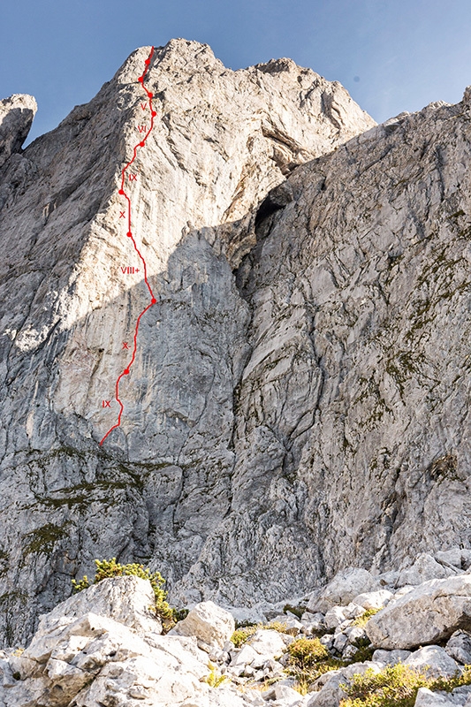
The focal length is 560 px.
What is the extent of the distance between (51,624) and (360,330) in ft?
116

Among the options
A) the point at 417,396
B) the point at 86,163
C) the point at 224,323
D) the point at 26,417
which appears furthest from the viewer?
the point at 86,163

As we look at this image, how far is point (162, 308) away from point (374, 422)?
26.1 meters

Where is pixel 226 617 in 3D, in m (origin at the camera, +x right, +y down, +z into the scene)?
(-0.31, 9.29, 19.61)

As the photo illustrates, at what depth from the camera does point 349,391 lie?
43938mm

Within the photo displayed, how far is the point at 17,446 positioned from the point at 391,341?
32.2 meters

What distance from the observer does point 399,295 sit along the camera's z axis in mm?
46438

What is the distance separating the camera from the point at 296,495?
4125 cm

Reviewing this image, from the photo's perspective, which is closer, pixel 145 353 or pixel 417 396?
pixel 417 396

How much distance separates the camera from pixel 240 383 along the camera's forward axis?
179ft

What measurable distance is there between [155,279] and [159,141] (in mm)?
18105

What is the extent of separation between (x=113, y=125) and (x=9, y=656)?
6727cm

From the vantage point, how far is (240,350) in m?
57.2

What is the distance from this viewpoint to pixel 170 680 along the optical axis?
1305cm

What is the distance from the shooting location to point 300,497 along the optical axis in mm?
41062

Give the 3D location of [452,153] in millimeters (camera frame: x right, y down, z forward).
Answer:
(20177, -18654, 51875)

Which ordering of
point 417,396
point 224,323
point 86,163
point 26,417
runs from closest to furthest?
point 417,396, point 26,417, point 224,323, point 86,163

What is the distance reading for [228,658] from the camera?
17656mm

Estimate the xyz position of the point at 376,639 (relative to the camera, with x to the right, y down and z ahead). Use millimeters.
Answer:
(3997, 8133, 15836)

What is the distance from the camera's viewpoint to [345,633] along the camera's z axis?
1772cm

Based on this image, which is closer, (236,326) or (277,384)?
(277,384)

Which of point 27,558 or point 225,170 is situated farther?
point 225,170

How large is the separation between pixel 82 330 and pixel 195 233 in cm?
1787
